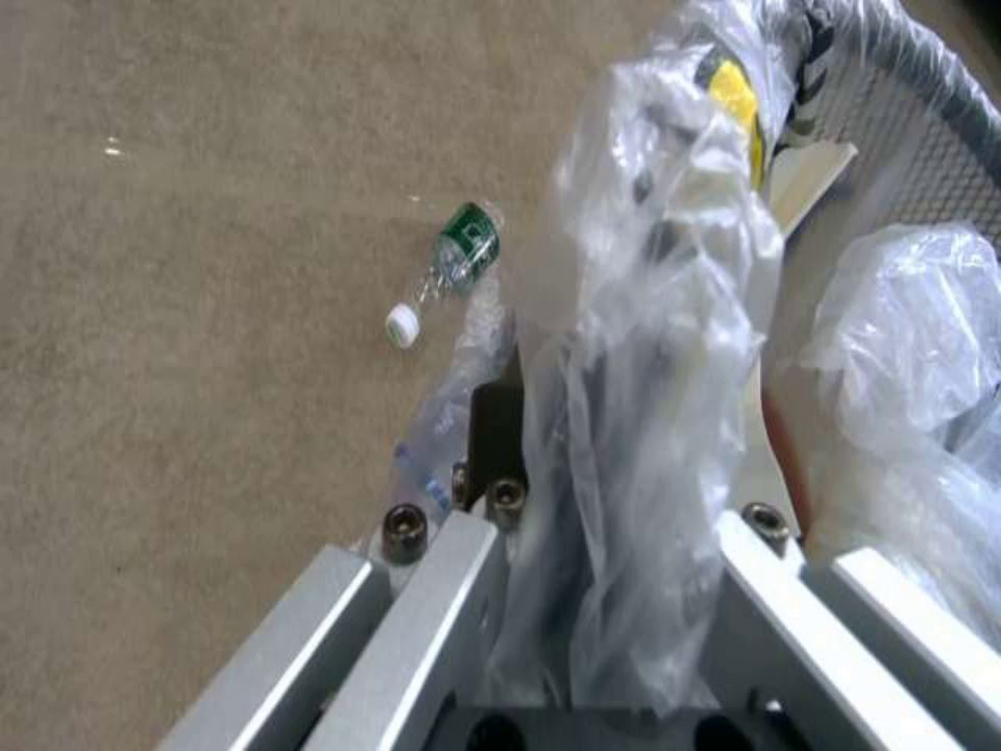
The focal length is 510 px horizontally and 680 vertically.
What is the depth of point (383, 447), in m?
0.485
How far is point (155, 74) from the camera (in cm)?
52.7
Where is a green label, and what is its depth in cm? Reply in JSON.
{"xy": [470, 227], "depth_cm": 56.2}
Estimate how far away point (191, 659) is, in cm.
37.8
